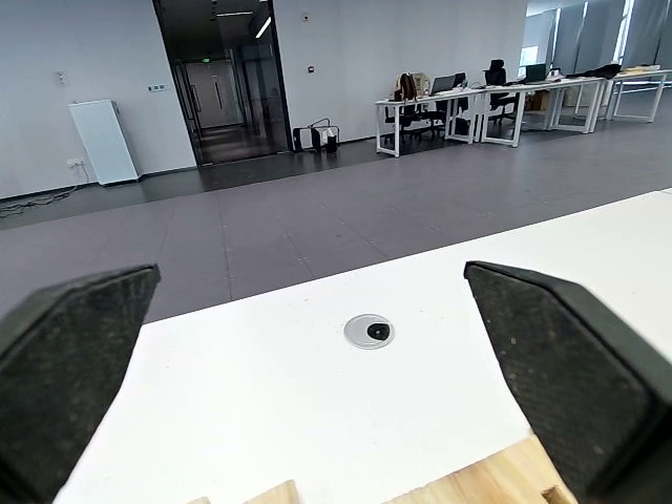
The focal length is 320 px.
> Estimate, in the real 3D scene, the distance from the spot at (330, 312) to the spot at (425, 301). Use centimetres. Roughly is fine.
13 centimetres
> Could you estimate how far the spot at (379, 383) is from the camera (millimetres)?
321 millimetres
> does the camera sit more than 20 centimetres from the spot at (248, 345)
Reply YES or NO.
YES
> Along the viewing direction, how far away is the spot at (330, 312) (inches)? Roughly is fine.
17 inches
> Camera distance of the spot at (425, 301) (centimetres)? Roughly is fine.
44 centimetres
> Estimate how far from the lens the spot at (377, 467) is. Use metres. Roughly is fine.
0.25 metres
